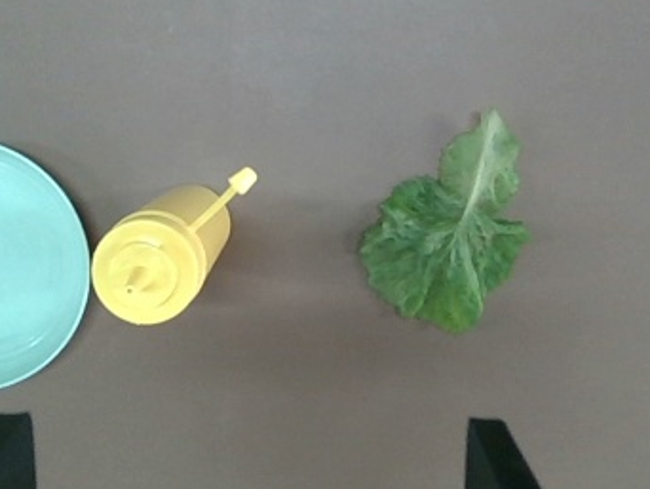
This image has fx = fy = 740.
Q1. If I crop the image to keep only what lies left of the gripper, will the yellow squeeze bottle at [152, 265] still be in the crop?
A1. yes

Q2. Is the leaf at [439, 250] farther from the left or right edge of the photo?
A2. left

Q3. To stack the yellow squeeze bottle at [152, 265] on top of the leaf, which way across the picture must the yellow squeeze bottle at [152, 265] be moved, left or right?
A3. right

